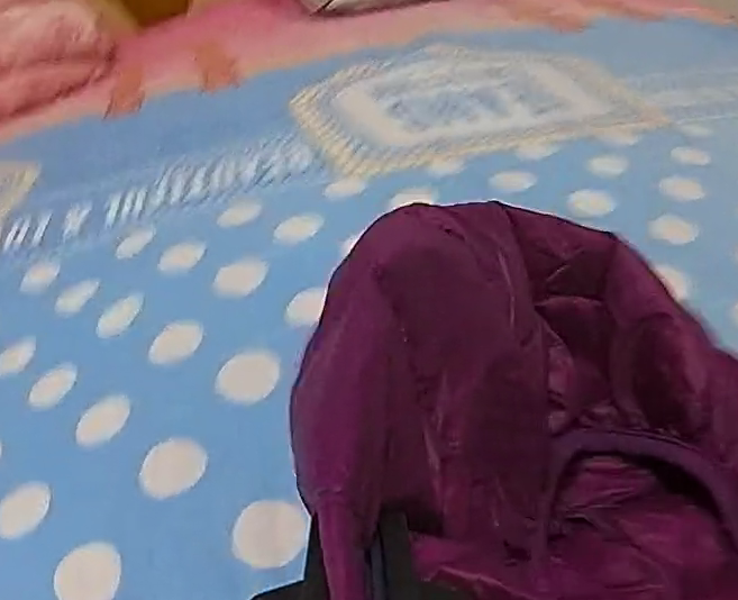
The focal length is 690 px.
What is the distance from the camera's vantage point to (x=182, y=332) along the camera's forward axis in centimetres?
35.8

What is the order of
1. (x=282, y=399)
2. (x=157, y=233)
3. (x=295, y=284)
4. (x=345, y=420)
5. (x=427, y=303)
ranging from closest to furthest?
(x=345, y=420) < (x=427, y=303) < (x=282, y=399) < (x=295, y=284) < (x=157, y=233)

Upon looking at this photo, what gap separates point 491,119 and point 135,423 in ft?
1.278

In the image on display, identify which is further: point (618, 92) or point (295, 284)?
point (618, 92)

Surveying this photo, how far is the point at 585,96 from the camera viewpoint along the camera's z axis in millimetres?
589

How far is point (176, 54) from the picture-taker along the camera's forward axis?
0.950m

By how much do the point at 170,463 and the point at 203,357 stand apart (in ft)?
0.232

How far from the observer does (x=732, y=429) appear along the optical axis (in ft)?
0.670

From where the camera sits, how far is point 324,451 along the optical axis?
117 mm

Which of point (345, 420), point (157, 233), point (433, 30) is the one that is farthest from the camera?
point (433, 30)

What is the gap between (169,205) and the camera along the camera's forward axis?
49.9cm

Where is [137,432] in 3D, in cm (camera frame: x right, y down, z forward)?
(-10.5, 5.9, 29.7)

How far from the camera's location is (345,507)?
10.9 cm

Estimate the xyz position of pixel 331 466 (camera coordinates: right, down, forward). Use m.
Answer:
(-0.006, 0.028, 0.115)

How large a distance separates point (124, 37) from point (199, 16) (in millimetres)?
158

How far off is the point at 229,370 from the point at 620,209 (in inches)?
10.05

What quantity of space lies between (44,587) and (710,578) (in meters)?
0.236

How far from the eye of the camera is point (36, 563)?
0.239 m

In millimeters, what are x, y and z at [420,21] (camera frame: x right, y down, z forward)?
(73, -384, 900)

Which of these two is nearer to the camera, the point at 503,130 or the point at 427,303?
the point at 427,303

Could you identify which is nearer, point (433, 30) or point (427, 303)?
point (427, 303)

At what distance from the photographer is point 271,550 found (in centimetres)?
23.6

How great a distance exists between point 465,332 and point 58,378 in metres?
0.259
